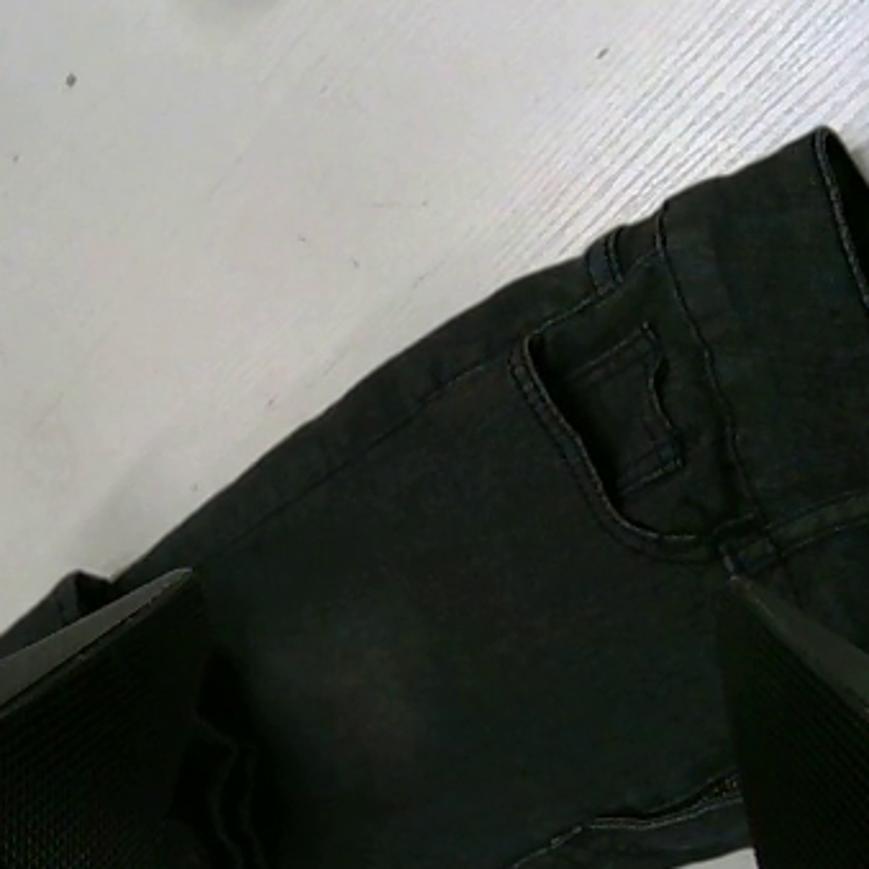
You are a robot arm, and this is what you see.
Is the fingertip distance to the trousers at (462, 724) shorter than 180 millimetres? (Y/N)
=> N
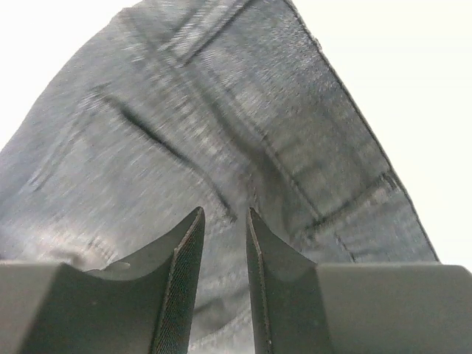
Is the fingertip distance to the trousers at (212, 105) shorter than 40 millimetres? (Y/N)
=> N
